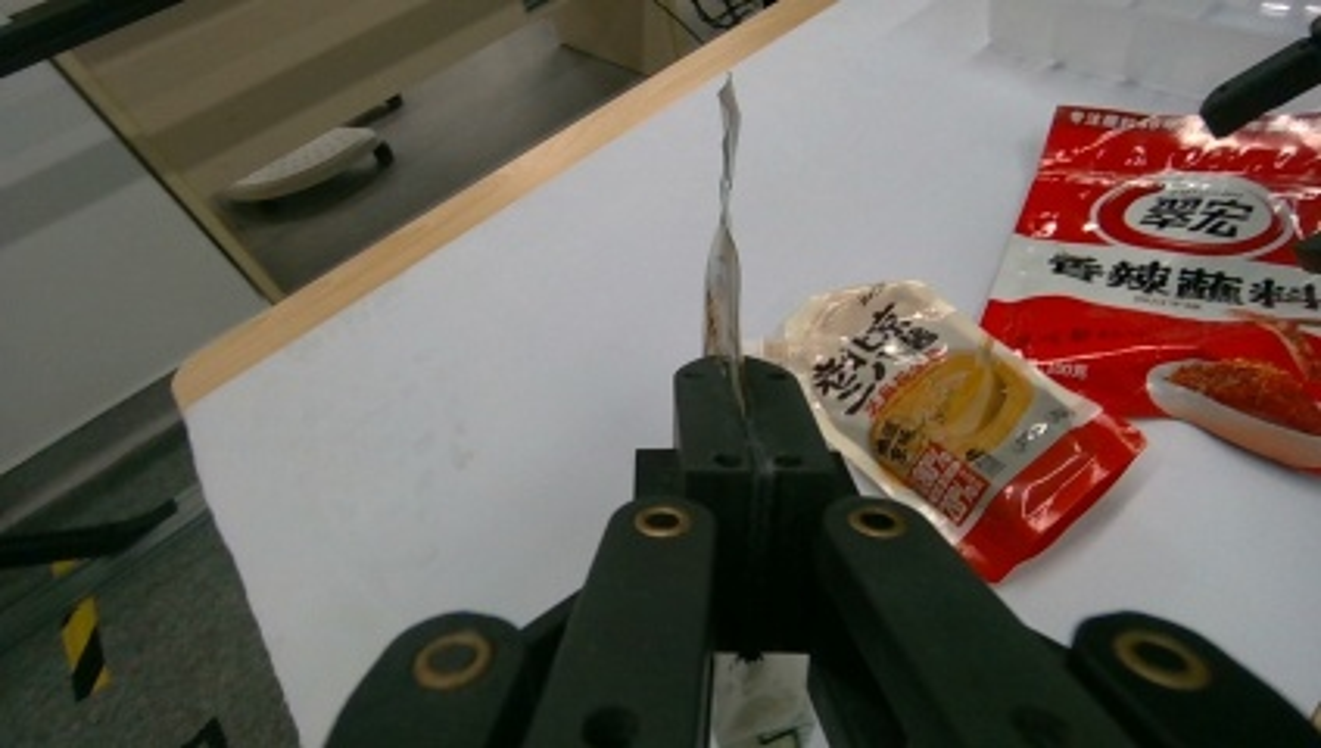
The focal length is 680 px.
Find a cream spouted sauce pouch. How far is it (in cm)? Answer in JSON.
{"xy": [973, 441], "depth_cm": 28.0}
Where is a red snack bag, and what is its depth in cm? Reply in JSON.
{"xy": [1154, 294], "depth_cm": 32.4}
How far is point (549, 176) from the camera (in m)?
0.556
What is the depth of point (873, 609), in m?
0.061
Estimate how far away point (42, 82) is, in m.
1.036
